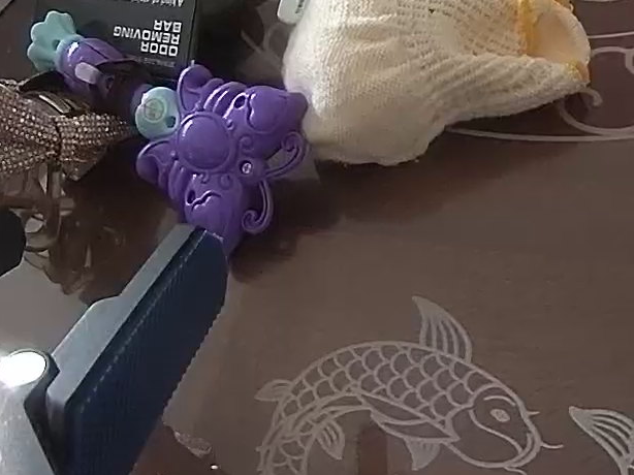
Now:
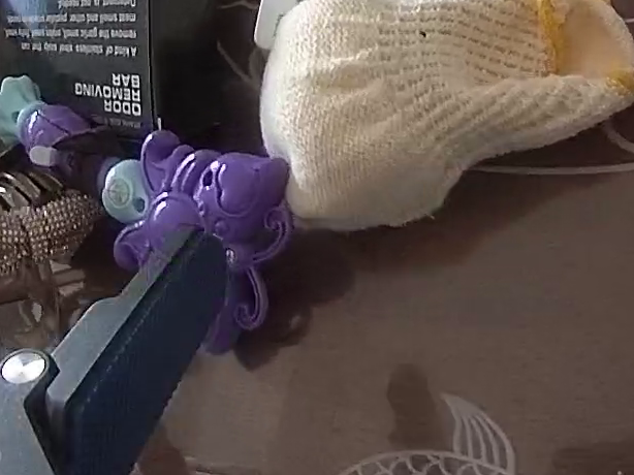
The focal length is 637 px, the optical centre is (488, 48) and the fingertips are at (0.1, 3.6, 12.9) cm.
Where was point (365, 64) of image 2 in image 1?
[385, 25]
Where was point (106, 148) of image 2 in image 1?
[143, 76]
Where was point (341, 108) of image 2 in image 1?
[363, 54]
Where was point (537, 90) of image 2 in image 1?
[512, 64]
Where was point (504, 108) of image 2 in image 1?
[487, 73]
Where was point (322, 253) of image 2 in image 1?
[314, 196]
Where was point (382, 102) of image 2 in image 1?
[396, 54]
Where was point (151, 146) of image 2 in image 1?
[188, 76]
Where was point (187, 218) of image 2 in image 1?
[216, 133]
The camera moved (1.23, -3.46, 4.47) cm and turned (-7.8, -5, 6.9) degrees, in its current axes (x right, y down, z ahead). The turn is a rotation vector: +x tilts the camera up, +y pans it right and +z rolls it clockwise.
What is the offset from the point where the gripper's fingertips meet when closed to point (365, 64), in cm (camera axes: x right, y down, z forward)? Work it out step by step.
In image 1: (385, 25)
Lens distortion: small
Corrected for the turn = (385, 25) rotated by (7.8, 5, -6.9) degrees = (433, -53)
Disparity in y = -53 - 64 = -117 px
Pixels from centre = -53 - 48 = -101 px
Depth = (focal length · move down - pixels from centre · move ahead) / disparity = (637 · (-3.46) - (-101) · 4.47) / (-117) = (-2204.02 - (-451.47)) / (-117) = -1752.55 / (-117) = 15.0 cm
Right of the camera = (x - centre x) · depth / focal length = (365 - 488) · 15.0 / 637 = -2.9 cm
Down from the camera = (y - centre y) · depth / focal length = (64 - 48) · 15.0 / 637 = 0.4 cm
Offset = (right, down, depth) - fingertips = (-2.9, 0.4, 15.0) - (0.1, 3.6, 12.9) = (-3.0, -3.2, 2.1) cm
If I closed now, would that point be between the fingertips? no
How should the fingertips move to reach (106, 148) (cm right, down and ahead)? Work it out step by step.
In image 1: (143, 76)
Lens distortion: large, but it mostly cancels out here
Corrected for the turn = (143, 76) rotated by (7.8, 5, -6.9) degrees = (212, 26)
Disparity in y = 26 - 148 = -122 px
Pixels from centre = 26 - 48 = -22 px
Depth = (focal length · move down - pixels from centre · move ahead) / disparity = (637 · (-3.46) - (-22) · 4.47) / (-122) = (-2204.02 - (-98.34)) / (-122) = -2105.68 / (-122) = 17.3 cm
Right of the camera ≈ -12.0 cm
Down from the camera ≈ 3.1 cm
Offset = (right, down, depth) - fingertips = (-12.0, 3.1, 17.3) - (0.1, 3.6, 12.9) = (-12.1, -0.5, 4.4) cm
If I closed now, would that point be between the fingertips? no
